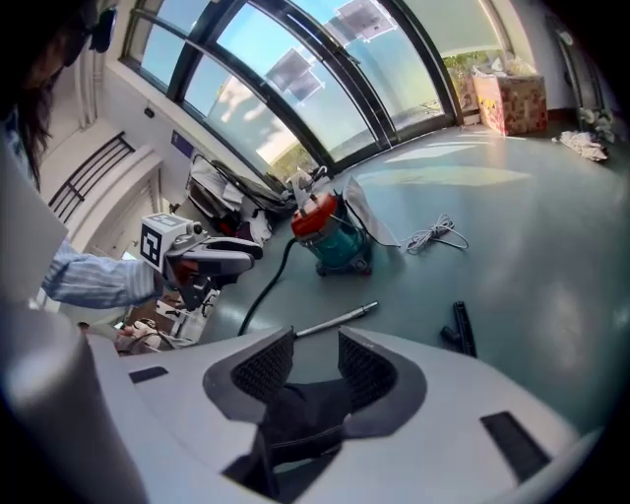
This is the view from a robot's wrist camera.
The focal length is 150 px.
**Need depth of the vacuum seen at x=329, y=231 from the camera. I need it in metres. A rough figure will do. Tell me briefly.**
0.7 m.

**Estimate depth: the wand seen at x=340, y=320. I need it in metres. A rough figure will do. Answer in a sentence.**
The depth is 0.7 m.

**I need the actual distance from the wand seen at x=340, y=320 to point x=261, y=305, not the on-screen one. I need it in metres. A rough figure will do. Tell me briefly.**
Roughly 0.8 m.

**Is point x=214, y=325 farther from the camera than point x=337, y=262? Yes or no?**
Yes.

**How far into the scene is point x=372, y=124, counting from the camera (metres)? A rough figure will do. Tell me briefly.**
Approximately 1.2 m.

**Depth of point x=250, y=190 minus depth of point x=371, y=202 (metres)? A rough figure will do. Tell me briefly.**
By about 0.6 m.

